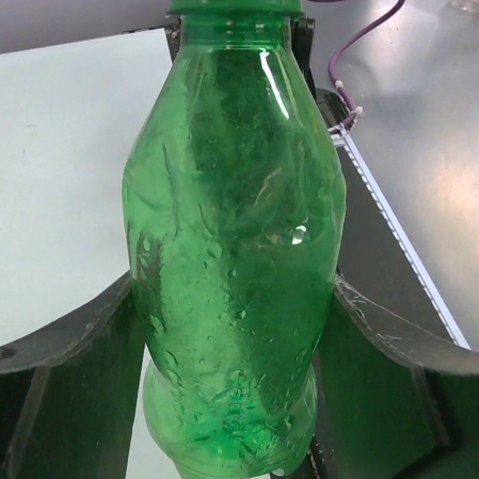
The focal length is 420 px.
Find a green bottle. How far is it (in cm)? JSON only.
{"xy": [235, 244], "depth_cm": 9.6}
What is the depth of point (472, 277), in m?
0.33
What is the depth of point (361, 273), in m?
0.34
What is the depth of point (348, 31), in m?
0.55
